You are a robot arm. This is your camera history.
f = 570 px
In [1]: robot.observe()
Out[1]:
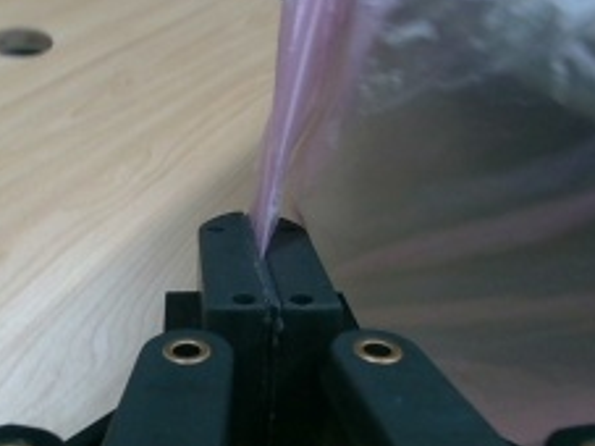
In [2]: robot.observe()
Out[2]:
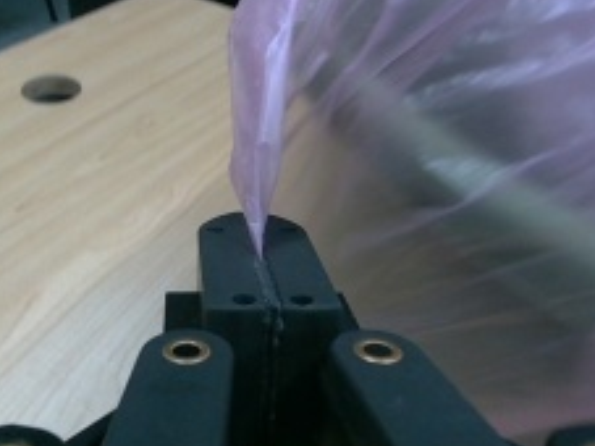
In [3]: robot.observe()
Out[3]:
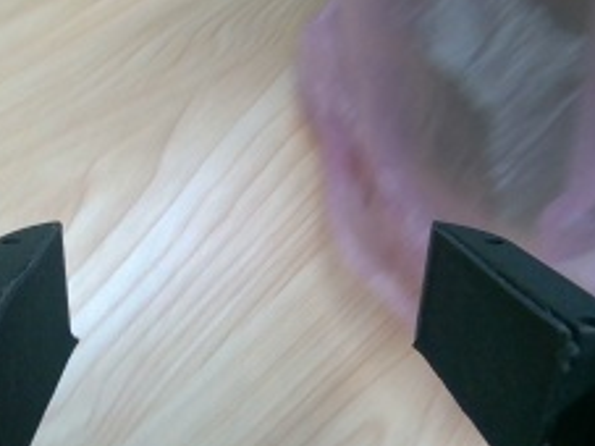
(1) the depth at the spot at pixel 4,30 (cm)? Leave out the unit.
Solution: 24.3
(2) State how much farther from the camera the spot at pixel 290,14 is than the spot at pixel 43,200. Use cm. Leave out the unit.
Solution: 9.5
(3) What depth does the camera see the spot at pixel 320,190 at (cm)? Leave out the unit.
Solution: 21.3
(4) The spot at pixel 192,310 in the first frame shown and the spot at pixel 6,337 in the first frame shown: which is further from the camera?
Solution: spot at pixel 6,337 in the first frame shown
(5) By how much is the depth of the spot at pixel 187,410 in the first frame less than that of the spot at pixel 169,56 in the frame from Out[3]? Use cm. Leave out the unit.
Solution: 18.7
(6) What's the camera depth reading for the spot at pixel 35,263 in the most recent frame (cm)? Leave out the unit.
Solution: 7.7
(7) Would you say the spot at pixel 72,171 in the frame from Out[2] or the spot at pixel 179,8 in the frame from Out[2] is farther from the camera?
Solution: spot at pixel 179,8 in the frame from Out[2]
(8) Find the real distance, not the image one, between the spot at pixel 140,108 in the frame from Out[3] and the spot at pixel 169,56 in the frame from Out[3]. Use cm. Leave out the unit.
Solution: 3.7
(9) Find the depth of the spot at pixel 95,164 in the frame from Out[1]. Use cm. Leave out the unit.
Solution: 33.0
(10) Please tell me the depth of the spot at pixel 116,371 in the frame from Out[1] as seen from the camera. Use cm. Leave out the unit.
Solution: 23.3
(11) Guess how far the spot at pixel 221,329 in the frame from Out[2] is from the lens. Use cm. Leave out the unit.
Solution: 8.4
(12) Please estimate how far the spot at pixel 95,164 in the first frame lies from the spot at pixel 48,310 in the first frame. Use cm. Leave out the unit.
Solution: 11.4
